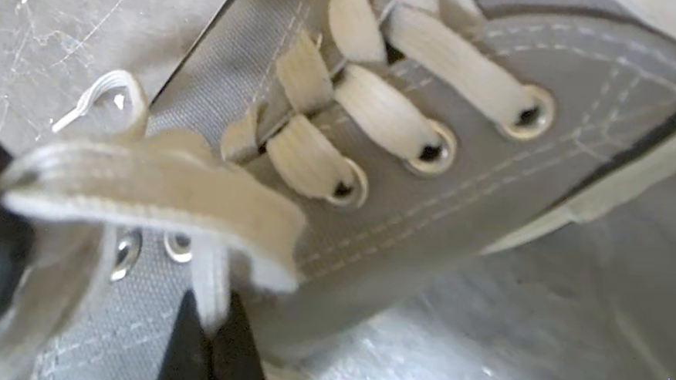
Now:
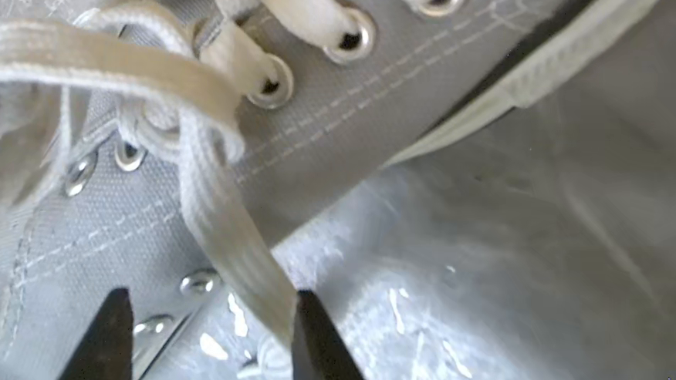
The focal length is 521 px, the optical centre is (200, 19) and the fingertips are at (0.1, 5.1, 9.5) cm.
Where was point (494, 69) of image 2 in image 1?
[567, 192]
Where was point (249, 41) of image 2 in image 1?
[324, 141]
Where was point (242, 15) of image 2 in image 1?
[312, 109]
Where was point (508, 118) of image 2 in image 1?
[562, 230]
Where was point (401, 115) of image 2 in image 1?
[471, 227]
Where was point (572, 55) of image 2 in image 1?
[639, 180]
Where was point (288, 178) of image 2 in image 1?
[351, 281]
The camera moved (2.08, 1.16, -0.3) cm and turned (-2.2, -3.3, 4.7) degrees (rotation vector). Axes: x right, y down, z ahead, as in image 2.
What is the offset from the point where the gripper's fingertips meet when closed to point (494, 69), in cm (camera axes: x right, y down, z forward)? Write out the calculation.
Same point in image 1: (567, 192)
Lens distortion: small
Without the rotation = (567, 192) rotated by (2.2, 3.3, -4.7) degrees = (622, 144)
Disparity in x = 622 - 494 = 128 px
Pixels from centre = 622 - 200 = 422 px
Depth = (focal length × move right - pixels from centre × move ahead) / disparity = (521 × 2.08 - 422 × (-0.3)) / 128 = (1083.68 - (-126.6)) / 128 = 1210.28 / 128 = 9.5 cm
Right of the camera = (x - centre x) × depth / focal length = (494 - 200) × 9.5 / 521 = 5.4 cm
Down from the camera = (y - centre y) × depth / focal length = (69 - 19) × 9.5 / 521 = 0.9 cm
Offset = (right, down, depth) - fingertips = (5.4, 0.9, 9.5) - (0.1, 5.1, 9.5) = (5.3, -4.2, 0.0) cm
Between the fingers? no
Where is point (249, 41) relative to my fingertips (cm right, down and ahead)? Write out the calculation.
Same point in image 1: (324, 141)
Lens distortion: small
Without the rotation = (324, 141) rotated by (2.2, 3.3, -4.7) degrees = (364, 110)
Disparity in x = 364 - 249 = 115 px
Pixels from centre = 364 - 200 = 164 px
Depth = (focal length × move right - pixels from centre × move ahead) / disparity = (521 × 2.08 - 164 × (-0.3)) / 115 = (1083.68 - (-49.2)) / 115 = 1132.88 / 115 = 9.9 cm
Right of the camera = (x - centre x) × depth / focal length = (249 - 200) × 9.9 / 521 = 0.9 cm
Down from the camera = (y - centre y) × depth / focal length = (41 - 19) × 9.9 / 521 = 0.4 cm
Offset = (right, down, depth) - fingertips = (0.9, 0.4, 9.9) - (0.1, 5.1, 9.5) = (0.8, -4.7, 0.4) cm
Between the fingers? no
